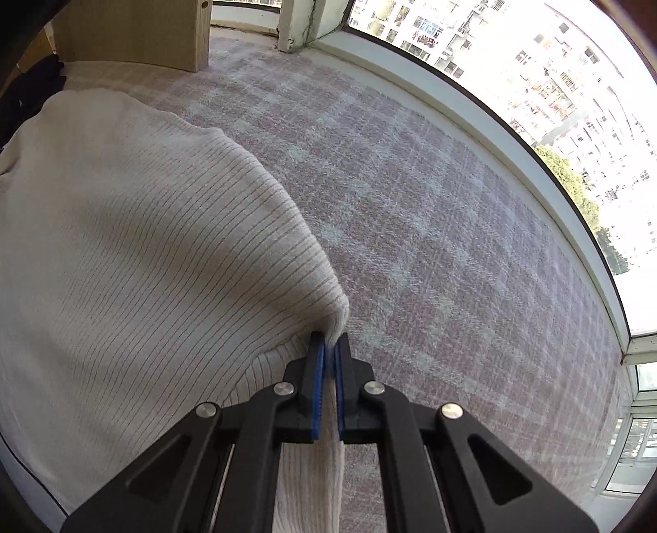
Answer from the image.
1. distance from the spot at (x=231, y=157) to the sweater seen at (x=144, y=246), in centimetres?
Roughly 8.8 centimetres.
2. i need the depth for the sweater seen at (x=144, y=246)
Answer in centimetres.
It's 14.2 centimetres away.
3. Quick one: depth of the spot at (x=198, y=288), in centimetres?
14.6 centimetres from the camera.
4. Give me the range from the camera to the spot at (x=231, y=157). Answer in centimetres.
Estimated at 15.2 centimetres.
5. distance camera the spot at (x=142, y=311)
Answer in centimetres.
14.3 centimetres from the camera.
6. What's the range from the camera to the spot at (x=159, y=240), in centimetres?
It's roughly 14.1 centimetres from the lens.
